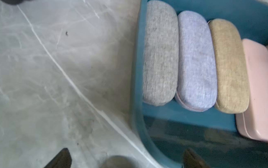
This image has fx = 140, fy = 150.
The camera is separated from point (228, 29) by 25 centimetres.
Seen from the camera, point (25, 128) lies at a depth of 15 centimetres.
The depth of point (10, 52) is 17 centimetres.
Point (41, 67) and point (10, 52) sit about 4 centimetres from each other.
